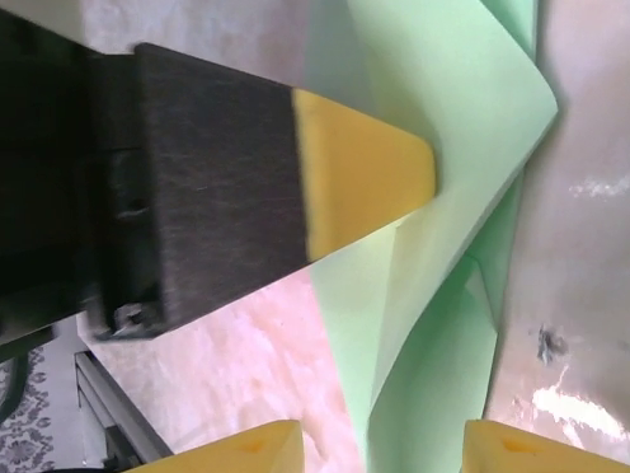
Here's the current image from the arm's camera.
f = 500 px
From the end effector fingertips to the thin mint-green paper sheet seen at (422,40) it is 4 inches.
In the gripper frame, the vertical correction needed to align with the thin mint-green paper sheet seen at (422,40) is 3 inches up.
